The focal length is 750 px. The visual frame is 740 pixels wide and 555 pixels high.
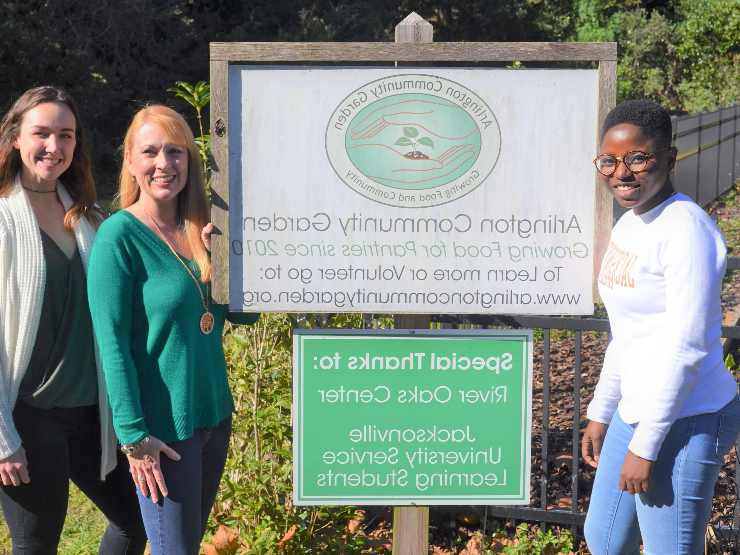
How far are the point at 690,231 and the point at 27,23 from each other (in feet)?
48.2

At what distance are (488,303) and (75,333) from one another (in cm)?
129

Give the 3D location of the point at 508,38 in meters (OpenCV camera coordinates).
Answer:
(4.12, -7.14, 22.40)

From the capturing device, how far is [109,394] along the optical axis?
2152 millimetres

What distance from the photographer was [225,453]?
2411 millimetres

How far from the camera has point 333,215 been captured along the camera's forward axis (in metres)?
2.37

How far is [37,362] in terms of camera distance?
2319 millimetres

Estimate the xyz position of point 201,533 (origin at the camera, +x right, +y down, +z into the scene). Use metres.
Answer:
(-0.52, 0.79, 2.32)

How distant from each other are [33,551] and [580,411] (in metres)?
2.94

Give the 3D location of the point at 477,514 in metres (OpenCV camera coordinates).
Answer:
(0.50, 1.10, 3.50)

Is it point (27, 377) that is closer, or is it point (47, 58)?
point (27, 377)

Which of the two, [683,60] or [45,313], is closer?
[45,313]

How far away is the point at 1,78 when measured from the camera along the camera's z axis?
13109 mm

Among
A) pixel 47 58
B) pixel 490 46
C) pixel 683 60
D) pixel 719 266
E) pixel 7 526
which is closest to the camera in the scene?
pixel 719 266

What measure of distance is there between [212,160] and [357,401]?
907mm

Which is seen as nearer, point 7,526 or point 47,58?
point 7,526

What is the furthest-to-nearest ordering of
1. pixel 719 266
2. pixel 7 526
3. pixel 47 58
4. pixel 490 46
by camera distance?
pixel 47 58, pixel 7 526, pixel 490 46, pixel 719 266

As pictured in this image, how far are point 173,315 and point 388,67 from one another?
99cm

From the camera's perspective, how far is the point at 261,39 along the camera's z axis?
17830 mm

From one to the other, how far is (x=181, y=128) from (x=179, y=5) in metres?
15.9

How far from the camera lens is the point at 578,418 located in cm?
337

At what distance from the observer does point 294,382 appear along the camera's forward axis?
98.2 inches

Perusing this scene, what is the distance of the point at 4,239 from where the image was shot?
2.25 m
